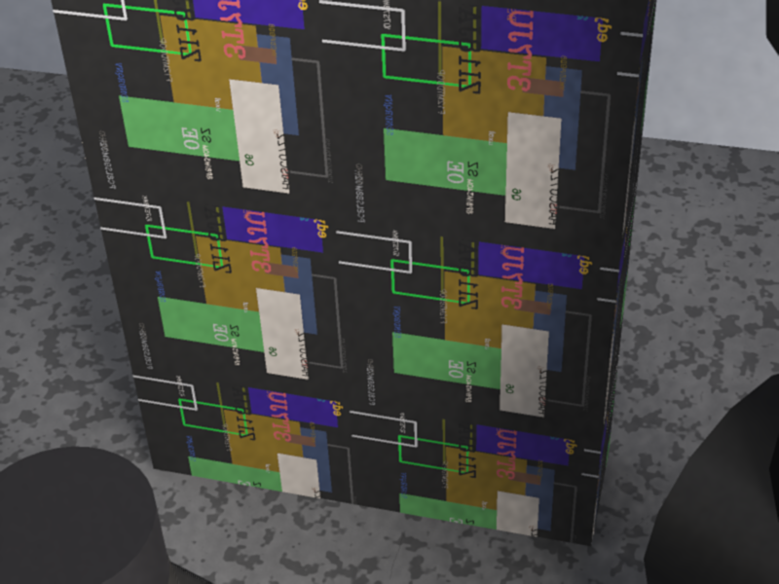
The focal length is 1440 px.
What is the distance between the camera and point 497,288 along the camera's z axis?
516 mm

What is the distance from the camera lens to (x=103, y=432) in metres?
0.66

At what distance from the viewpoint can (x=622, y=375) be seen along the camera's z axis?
0.67 metres

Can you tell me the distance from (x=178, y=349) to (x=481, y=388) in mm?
124

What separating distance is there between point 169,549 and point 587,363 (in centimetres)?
20.0

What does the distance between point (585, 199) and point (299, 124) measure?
10.0 centimetres

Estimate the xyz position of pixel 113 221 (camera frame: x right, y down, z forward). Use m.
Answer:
(-0.104, -0.026, 0.541)

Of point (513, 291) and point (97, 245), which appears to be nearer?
point (513, 291)

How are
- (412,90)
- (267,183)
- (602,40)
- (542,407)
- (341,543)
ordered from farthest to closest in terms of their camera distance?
(341,543), (542,407), (267,183), (412,90), (602,40)

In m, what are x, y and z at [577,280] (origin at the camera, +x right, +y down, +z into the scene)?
(0.066, -0.004, 0.504)

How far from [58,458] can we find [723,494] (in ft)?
0.71

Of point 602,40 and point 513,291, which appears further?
point 513,291

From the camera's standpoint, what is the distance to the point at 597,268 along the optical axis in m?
0.50

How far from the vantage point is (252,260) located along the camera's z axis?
53.7cm

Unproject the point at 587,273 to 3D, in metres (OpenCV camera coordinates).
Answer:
(0.069, -0.006, 0.501)

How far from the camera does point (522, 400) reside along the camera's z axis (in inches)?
21.72

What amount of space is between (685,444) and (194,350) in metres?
0.22

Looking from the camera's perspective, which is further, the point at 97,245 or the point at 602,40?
the point at 97,245

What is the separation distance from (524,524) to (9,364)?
0.862 ft

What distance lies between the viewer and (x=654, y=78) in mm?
2237

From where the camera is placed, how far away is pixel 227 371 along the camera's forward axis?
1.912 feet

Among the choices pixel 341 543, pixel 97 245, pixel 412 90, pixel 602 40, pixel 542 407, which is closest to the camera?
pixel 602 40

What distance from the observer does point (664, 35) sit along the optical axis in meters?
2.33
